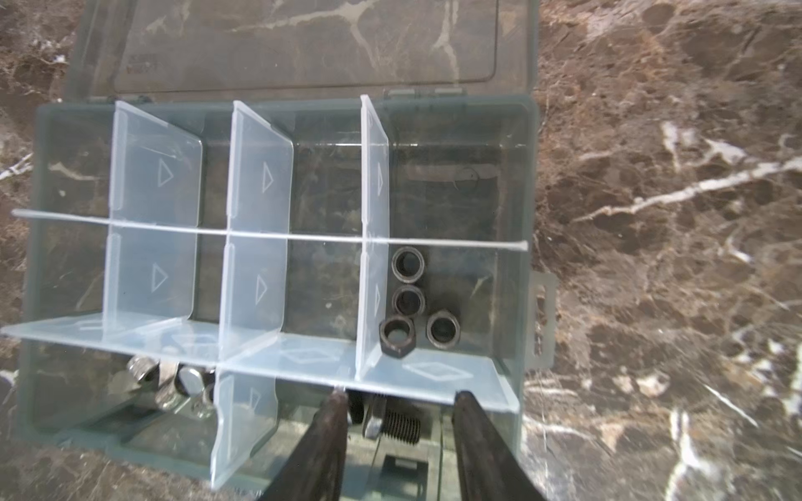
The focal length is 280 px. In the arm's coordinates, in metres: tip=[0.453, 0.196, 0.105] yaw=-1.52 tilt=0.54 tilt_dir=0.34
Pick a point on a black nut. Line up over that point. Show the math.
Black nut: at (397, 329)
Where the gripper would land: (424, 341)
Error right in the picture ≈ -0.016 m
Error up in the picture ≈ 0.009 m
Picture right, in the arm's axes = (cos(yaw), sin(yaw)) = (cos(-1.52), sin(-1.52)) = (0.051, -0.999)
Picture up, in the arm's axes = (-sin(yaw), cos(yaw)) = (0.999, 0.051)
Move = error right * picture right + error up * picture up = -0.016 * (0.051, -0.999) + 0.009 * (0.999, 0.051) = (0.008, 0.016) m
Target = tip + move = (0.453, 0.196) + (0.008, 0.016) = (0.461, 0.212) m
Distance to move = sqrt(0.008^2 + 0.016^2) = 0.018 m
Lined up already (within 0.02 m)? 0.018 < 0.02, so yes
